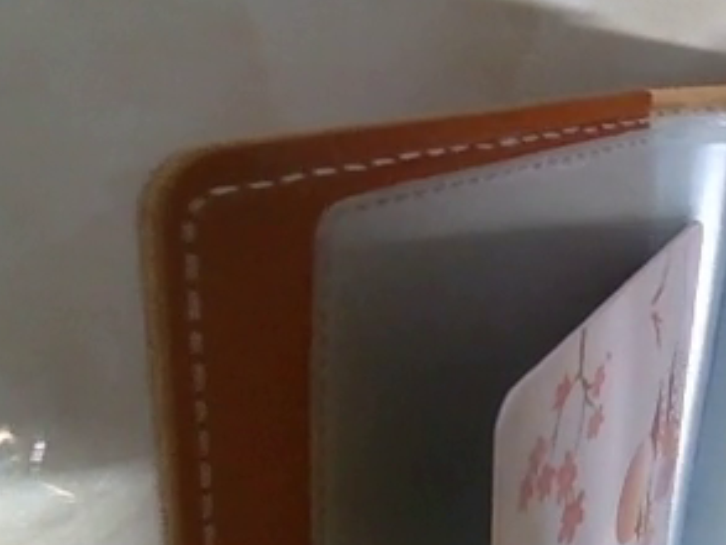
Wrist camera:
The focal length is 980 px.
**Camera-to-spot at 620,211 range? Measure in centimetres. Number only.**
11.1

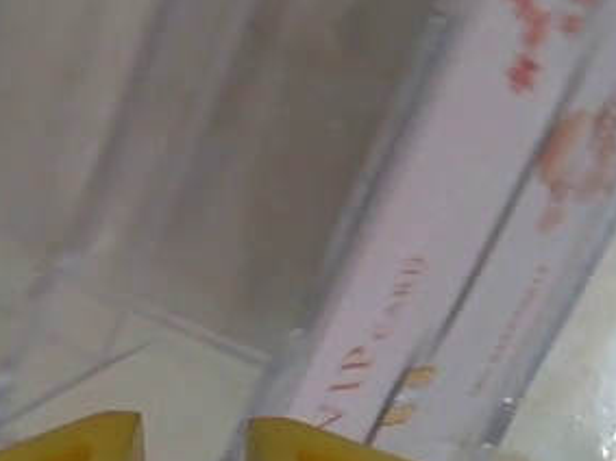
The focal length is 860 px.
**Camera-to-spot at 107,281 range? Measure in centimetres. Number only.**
16.9

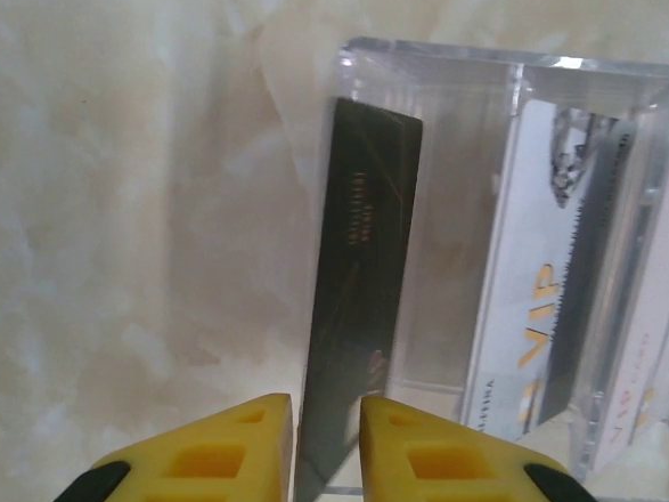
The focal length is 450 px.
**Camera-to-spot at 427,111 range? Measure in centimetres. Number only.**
14.5

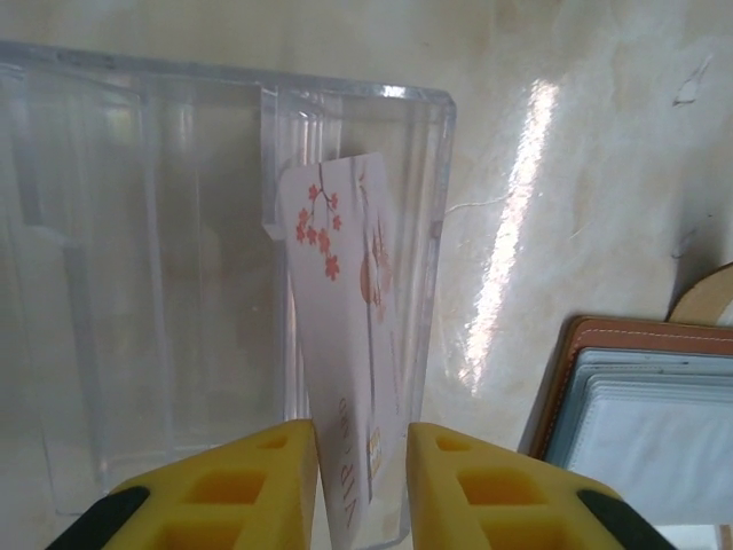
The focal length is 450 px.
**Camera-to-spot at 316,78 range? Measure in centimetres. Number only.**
11.7

